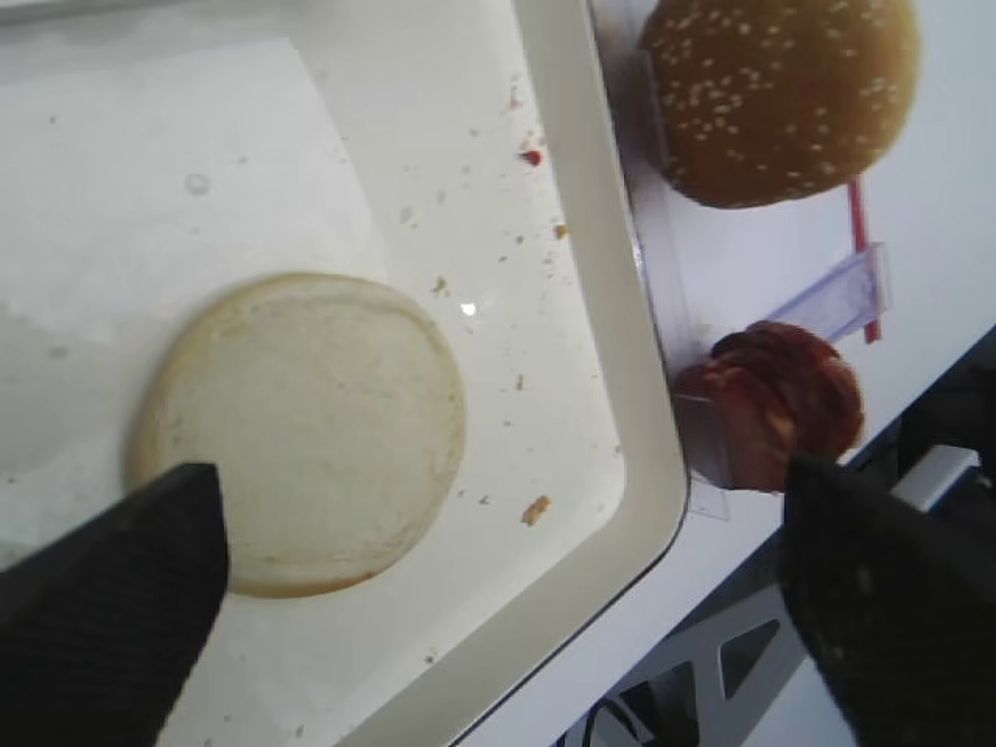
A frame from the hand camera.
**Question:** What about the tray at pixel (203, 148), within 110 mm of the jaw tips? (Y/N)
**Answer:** N

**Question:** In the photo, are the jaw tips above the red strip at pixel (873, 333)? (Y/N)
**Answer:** N

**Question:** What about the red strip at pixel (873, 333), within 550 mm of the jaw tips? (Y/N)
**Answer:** Y

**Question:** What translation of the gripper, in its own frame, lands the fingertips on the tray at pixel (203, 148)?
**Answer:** left by 76 mm, up by 43 mm and forward by 100 mm

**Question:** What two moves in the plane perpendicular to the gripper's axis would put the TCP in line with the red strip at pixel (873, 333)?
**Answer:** right by 203 mm and down by 79 mm

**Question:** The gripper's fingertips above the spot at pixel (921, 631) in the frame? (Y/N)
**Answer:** Y

